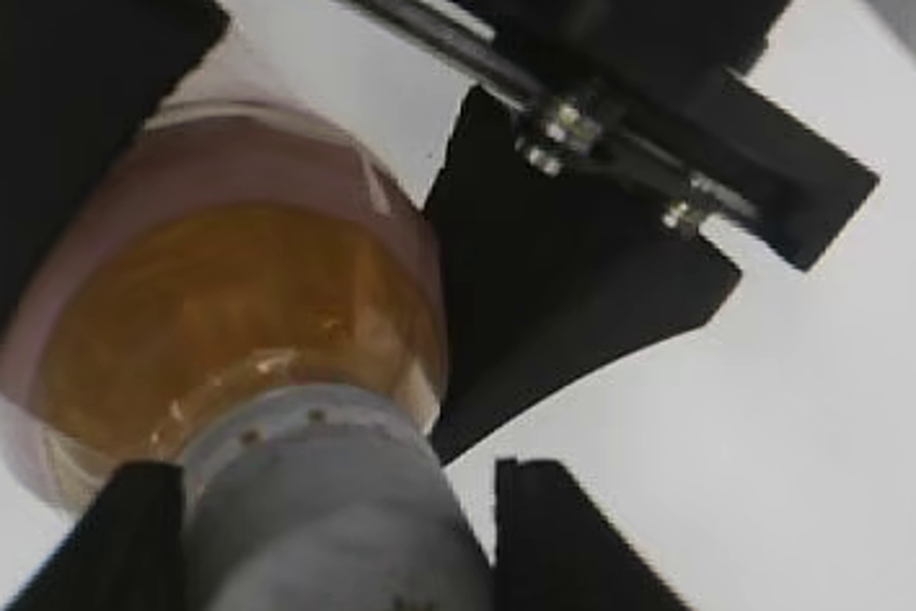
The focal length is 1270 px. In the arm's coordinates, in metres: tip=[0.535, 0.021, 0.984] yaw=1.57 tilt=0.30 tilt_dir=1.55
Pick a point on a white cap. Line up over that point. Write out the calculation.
White cap: at (337, 601)
Going straight down, the gripper lands at: (343, 563)
Error right in the picture ≈ -0.003 m
Error up in the picture ≈ 0.001 m
Picture right, in the arm's axes = (cos(yaw), sin(yaw)) = (cos(1.57), sin(1.57)) = (0.001, 1.000)
Picture up, in the arm's axes = (-sin(yaw), cos(yaw)) = (-1.000, 0.001)
Move = error right × picture right + error up × picture up = -0.003 × (0.001, 1.000) + 0.001 × (-1.000, 0.001) = (-0.001, -0.003) m
New position = tip + move = (0.535, 0.021) + (-0.001, -0.003) = (0.534, 0.018) m
Length of the move = √((-0.001)² + (-0.003)²) = 0.003 m
Lined up already (within 0.02 m)? 0.003 < 0.02, so yes
